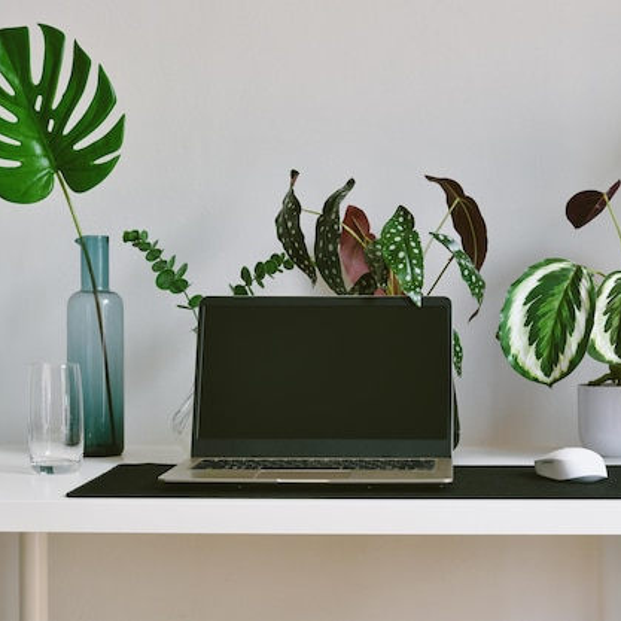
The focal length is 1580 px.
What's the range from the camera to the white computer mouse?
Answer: 6.3 feet
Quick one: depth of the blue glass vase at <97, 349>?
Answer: 7.0 feet
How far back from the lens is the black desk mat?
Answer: 6.1 feet
